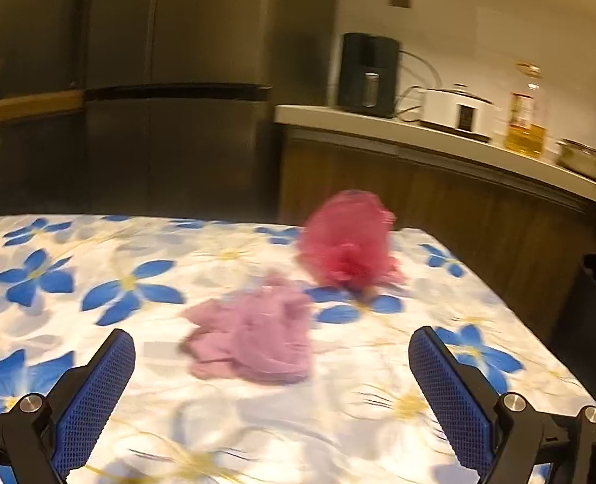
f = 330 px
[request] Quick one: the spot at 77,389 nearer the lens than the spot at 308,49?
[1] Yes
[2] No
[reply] [1] Yes
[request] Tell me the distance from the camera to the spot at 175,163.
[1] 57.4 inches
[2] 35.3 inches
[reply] [2] 35.3 inches
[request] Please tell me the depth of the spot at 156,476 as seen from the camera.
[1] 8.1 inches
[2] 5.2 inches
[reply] [2] 5.2 inches
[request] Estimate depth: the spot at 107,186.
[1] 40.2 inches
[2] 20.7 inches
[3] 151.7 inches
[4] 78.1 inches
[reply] [1] 40.2 inches
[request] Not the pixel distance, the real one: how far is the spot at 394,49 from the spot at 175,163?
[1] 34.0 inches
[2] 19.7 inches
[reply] [1] 34.0 inches
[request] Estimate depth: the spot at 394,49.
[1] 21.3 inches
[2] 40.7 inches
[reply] [2] 40.7 inches
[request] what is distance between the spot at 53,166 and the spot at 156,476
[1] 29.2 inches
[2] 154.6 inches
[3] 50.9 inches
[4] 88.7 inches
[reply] [3] 50.9 inches
